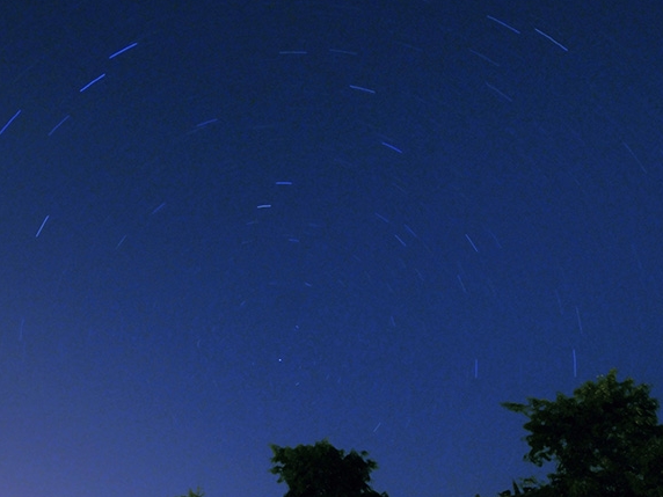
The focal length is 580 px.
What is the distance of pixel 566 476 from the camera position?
81.4 ft

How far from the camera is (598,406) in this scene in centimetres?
2569

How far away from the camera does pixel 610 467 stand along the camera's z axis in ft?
78.4

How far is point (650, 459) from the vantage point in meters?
23.0

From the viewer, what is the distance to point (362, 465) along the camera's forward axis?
83.9ft

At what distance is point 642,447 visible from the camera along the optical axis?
23778 millimetres
